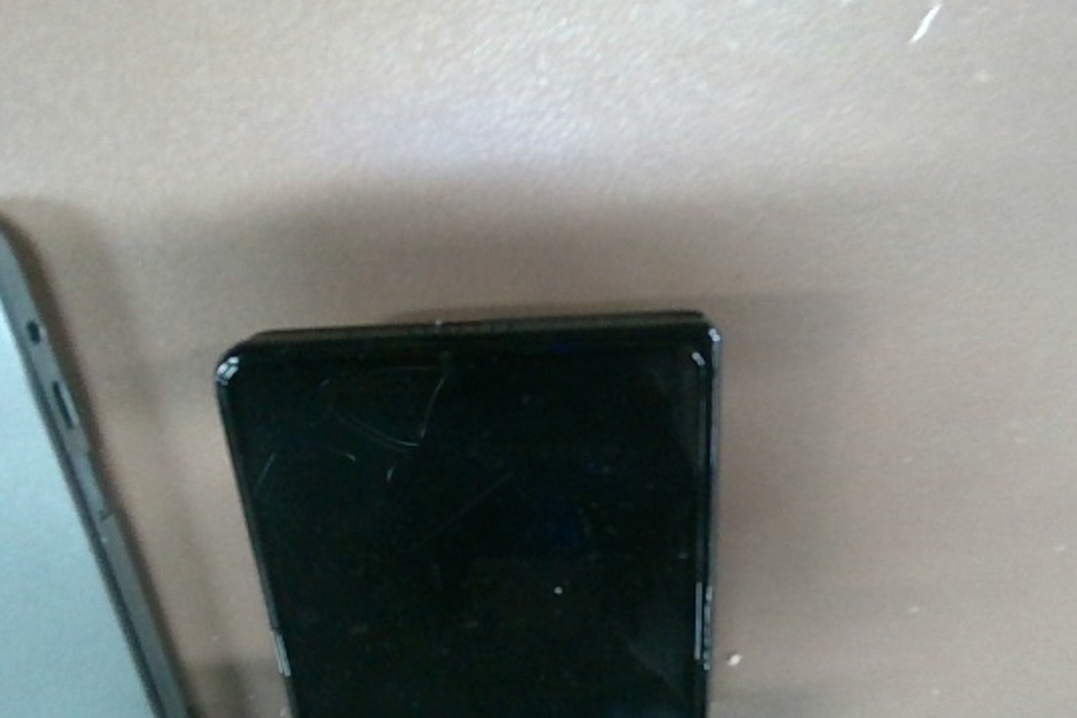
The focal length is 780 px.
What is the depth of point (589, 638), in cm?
12.5
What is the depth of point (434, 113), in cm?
11.5
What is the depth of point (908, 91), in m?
0.113
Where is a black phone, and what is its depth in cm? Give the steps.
Pixel: (476, 499)
Opposite edges: (275, 633), (708, 633)
Span in the image = 708 - 275 = 433 px
Real span: about 7.0 cm
Depth = focal length * real span / span in the image = 780 * 7.0 / 433 = 12.6 cm
